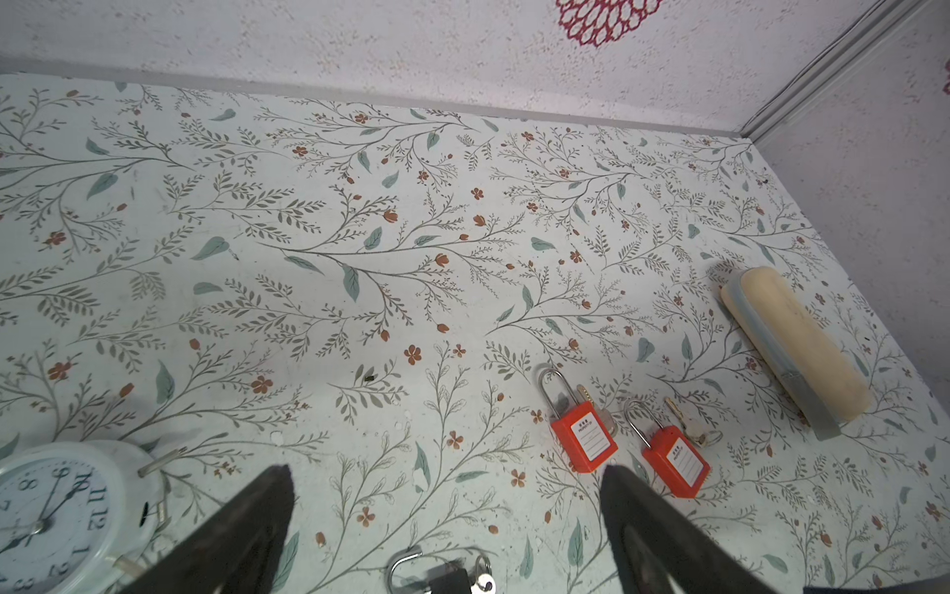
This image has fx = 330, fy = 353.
For someone standing behind the camera and facing the same way, is the white alarm clock at (80, 498) to their right or left of the small red padlock at (582, 434)?
left
Under the rule 'ignore the white alarm clock at (80, 498) unless it is the farther of it and the small red padlock at (582, 434) from the lens', is the white alarm clock at (80, 498) ignored?
yes
Two claims: the white alarm clock at (80, 498) is to the left of the small red padlock at (582, 434), or the white alarm clock at (80, 498) is to the right of the small red padlock at (582, 434), from the camera's view. Which direction appears in the false claim: left or right?
right
